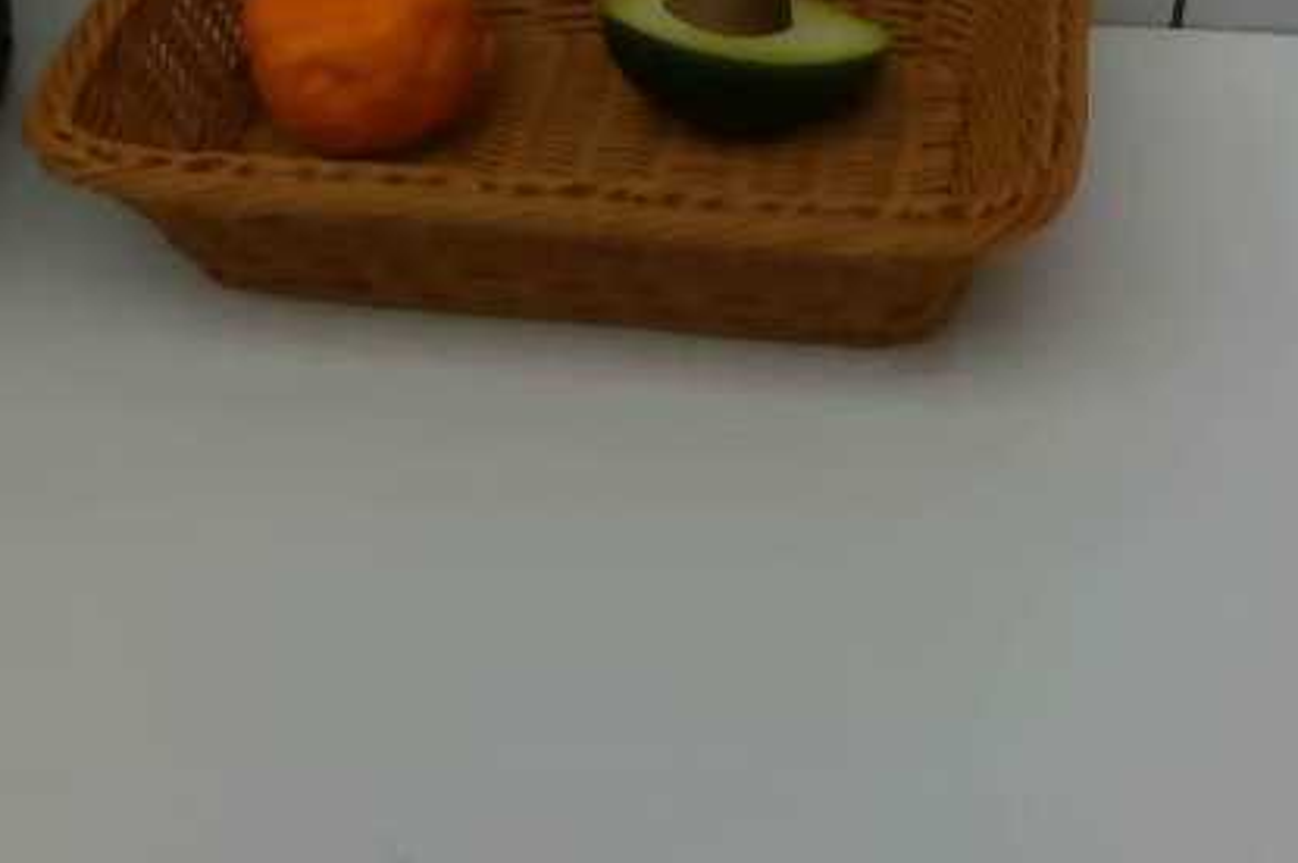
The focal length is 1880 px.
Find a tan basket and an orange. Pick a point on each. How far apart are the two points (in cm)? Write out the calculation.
Tan basket: at (564, 204), depth ~ 49.7 cm
Orange: at (364, 26), depth ~ 56.3 cm
Gap across the image ~ 9.0 cm
Depth gap = 56.3 - 49.7 = 6.6 cm
Straight-line distance = sqrt(gap across the image**2 + depth gap**2) = sqrt(9.0**2 + 6.6**2) = 11.2 cm
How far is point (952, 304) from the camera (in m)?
0.533
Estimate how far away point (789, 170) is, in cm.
59.9
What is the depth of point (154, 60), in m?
0.584
